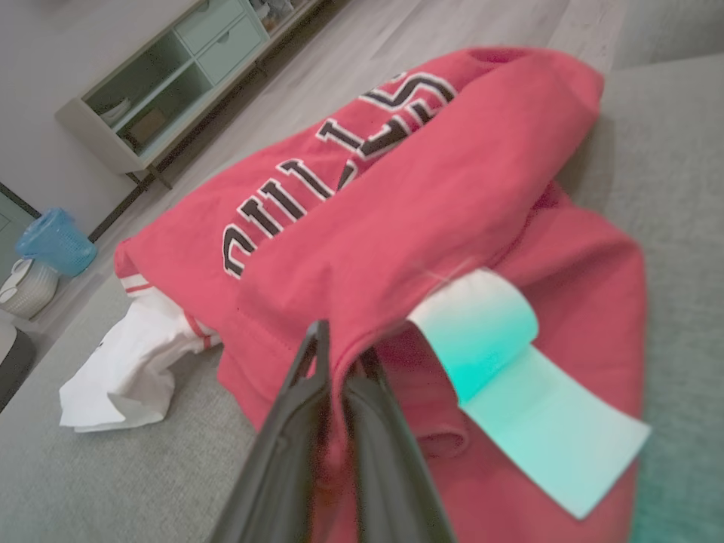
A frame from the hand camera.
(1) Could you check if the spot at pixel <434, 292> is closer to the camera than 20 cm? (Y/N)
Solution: Y
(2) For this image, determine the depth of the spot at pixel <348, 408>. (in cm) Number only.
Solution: 7.6
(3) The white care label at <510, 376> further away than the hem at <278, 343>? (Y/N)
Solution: N
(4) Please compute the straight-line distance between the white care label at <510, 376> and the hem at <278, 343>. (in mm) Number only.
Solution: 70
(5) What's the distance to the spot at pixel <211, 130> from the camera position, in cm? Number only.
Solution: 206.3
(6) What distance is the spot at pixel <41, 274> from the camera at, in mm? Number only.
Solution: 1539
